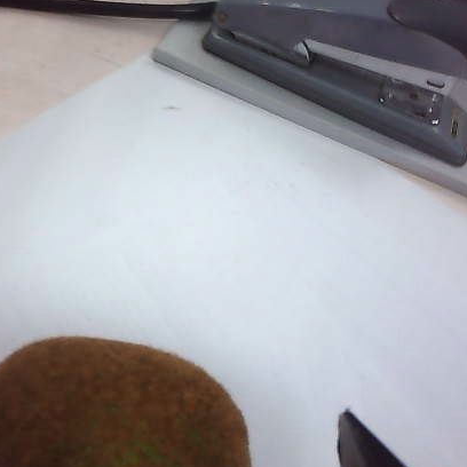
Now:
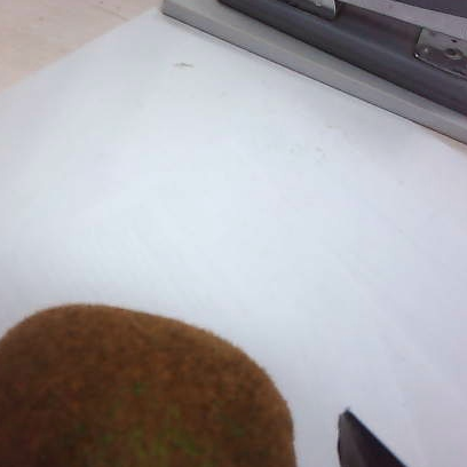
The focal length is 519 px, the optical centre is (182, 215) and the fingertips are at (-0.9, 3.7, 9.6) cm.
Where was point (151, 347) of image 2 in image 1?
[123, 371]
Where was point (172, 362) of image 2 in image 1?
[141, 383]
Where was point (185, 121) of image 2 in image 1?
[172, 161]
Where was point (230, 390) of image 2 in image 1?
[190, 405]
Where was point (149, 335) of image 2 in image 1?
[121, 362]
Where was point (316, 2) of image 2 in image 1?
[291, 52]
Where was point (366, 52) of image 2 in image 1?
[338, 97]
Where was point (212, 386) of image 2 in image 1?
[175, 402]
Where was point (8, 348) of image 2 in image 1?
[0, 379]
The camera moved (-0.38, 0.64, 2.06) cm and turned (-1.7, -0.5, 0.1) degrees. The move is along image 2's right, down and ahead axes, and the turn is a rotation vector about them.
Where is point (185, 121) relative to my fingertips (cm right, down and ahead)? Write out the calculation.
In image 1: (172, 161)
Lens distortion: small
Corrected for the turn = (172, 161) rotated by (1.7, 0.5, -0.1) degrees = (176, 145)
Parallax in y = 145 - 121 = 24 px
Pixels from centre = 145 - 215 = -70 px
Depth = (focal length · move down - pixels from centre · move ahead) / parallax = (519 · 0.64 - (-70) · 2.06) / 24 = (332.16 - (-144.2)) / 24 = 476.36 / 24 = 19.8 cm
Right of the camera = (x - centre x) · depth / focal length = (185 - 182) · 19.8 / 519 = 0.1 cm
Down from the camera = (y - centre y) · depth / focal length = (121 - 215) · 19.8 / 519 = -3.6 cm
Offset = (right, down, depth) - fingertips = (0.1, -3.6, 19.8) - (-0.9, 3.7, 9.6) = (1.0, -7.3, 10.2) cm
If I closed now, would that point be between the fingertips? no
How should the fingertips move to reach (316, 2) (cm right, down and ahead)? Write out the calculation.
In image 1: (291, 52)
Lens distortion: small
Corrected for the turn = (291, 52) rotated by (1.7, 0.5, -0.1) degrees = (297, 34)
Parallax in y = 34 - 2 = 32 px
Pixels from centre = 34 - 215 = -181 px
Depth = (focal length · move down - pixels from centre · move ahead) / parallax = (519 · 0.64 - (-181) · 2.06) / 32 = (332.16 - (-372.86)) / 32 = 705.02 / 32 = 22.0 cm
Right of the camera = (x - centre x) · depth / focal length = (316 - 182) · 22.0 / 519 = 5.7 cm
Down from the camera = (y - centre y) · depth / focal length = (2 - 215) · 22.0 / 519 = -9.0 cm
Offset = (right, down, depth) - fingertips = (5.7, -9.0, 22.0) - (-0.9, 3.7, 9.6) = (6.6, -12.7, 12.4) cm
If I closed now, would that point be between the fingertips? no
